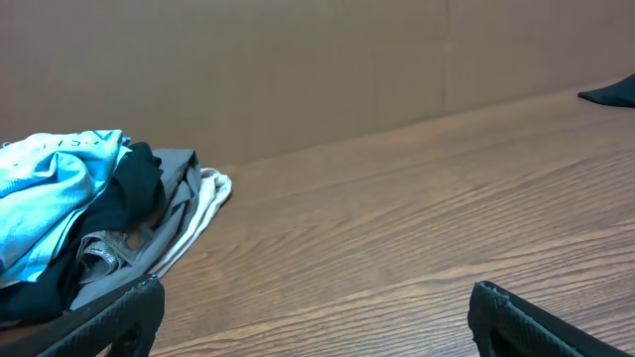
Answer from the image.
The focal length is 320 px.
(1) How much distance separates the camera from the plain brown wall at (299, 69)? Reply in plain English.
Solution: Along the camera's viewing axis, the plain brown wall at (299, 69) is 55.8 cm out.
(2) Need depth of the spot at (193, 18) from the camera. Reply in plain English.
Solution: Seen from the camera, the spot at (193, 18) lies at a depth of 48.7 cm.
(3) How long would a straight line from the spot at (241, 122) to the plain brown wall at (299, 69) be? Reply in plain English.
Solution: A string stretched from the spot at (241, 122) to the plain brown wall at (299, 69) would measure 13.8 cm.
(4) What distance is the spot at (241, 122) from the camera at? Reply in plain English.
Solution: The distance from the camera to the spot at (241, 122) is 58.1 cm.
